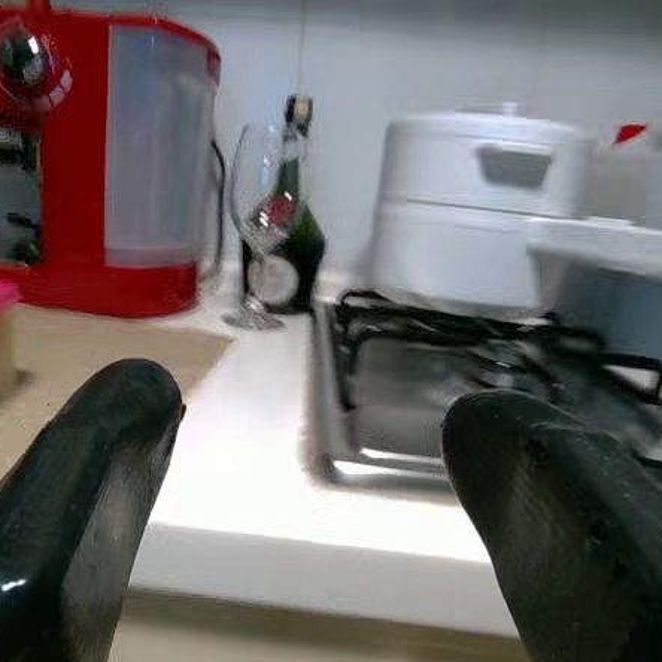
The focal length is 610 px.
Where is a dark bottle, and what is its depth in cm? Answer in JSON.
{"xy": [285, 282], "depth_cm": 68.1}
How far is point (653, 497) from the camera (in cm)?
6.5
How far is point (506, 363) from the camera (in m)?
0.460
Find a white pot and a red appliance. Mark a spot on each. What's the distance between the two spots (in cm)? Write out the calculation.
White pot: at (474, 160), depth: about 51.8 cm
Red appliance: at (109, 90), depth: about 55.5 cm
Difference across the image: about 33.3 cm
Depth difference = 55.5 - 51.8 = 3.7 cm
Straight-line distance = sqrt(difference across the image^2 + depth difference^2) = sqrt(33.3^2 + 3.7^2) = 33.5 cm
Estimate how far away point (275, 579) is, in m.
0.257
